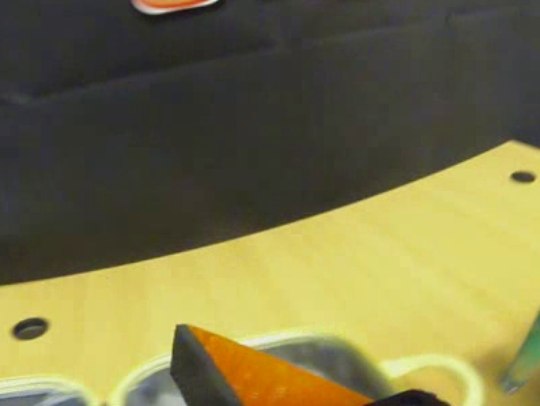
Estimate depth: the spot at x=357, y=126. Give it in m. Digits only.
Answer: 0.711
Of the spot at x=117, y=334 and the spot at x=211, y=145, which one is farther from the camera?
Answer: spot at x=211, y=145
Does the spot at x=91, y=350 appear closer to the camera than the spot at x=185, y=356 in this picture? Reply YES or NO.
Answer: NO
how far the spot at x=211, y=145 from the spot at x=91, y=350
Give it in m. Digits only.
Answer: 0.366
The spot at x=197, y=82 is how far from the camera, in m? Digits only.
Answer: 0.574
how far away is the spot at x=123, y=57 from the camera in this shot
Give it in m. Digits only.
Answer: 0.515
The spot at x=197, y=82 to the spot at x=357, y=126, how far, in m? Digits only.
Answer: 0.285
